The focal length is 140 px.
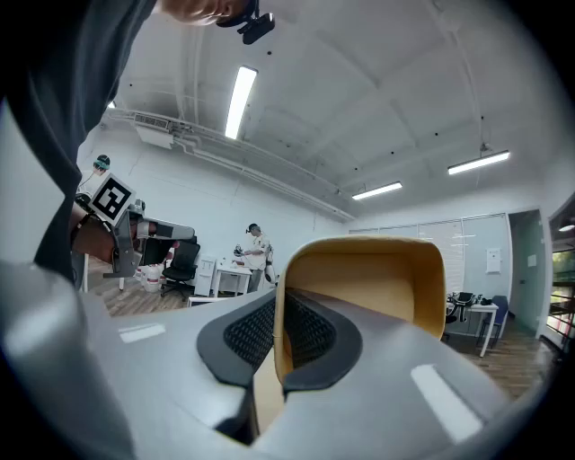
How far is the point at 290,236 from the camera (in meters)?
3.77

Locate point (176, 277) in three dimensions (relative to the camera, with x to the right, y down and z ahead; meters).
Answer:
(-2.073, 0.927, 2.009)

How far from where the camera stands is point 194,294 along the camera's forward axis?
2.28 meters

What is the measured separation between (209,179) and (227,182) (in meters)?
0.45

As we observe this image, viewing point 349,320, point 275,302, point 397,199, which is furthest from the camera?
point 397,199

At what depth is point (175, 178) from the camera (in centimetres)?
254.0

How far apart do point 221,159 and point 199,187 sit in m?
0.86

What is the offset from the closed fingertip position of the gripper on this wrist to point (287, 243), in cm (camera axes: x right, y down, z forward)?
(-0.4, 40.7, 359.9)

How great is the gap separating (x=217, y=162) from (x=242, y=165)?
575 mm

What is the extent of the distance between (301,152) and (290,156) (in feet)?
1.24

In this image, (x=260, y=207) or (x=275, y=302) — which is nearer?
(x=275, y=302)

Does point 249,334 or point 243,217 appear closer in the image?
point 249,334

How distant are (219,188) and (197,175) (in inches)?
25.35

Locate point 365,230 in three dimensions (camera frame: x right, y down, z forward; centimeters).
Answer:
(250.7, 10.4, 407.3)

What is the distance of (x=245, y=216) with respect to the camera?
10.660 ft

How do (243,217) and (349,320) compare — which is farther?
(243,217)

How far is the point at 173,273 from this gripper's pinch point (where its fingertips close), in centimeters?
303.7

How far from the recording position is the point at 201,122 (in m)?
2.42

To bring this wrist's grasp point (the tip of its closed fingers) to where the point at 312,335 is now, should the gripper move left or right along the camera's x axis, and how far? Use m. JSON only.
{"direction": "right", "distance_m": 0.022}

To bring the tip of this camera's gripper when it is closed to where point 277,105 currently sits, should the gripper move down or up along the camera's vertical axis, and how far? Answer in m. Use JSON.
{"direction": "up", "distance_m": 2.483}

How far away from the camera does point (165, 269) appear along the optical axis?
2070 mm

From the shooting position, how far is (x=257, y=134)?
2.96 m

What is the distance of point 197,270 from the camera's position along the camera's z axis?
248.2 centimetres

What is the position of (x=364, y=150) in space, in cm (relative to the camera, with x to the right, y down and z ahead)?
(186.1, -188.4, 280.6)

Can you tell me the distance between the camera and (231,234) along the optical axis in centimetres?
304.4

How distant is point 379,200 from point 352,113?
111.71 inches

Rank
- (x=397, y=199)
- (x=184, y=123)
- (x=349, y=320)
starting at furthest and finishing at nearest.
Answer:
(x=397, y=199) → (x=184, y=123) → (x=349, y=320)
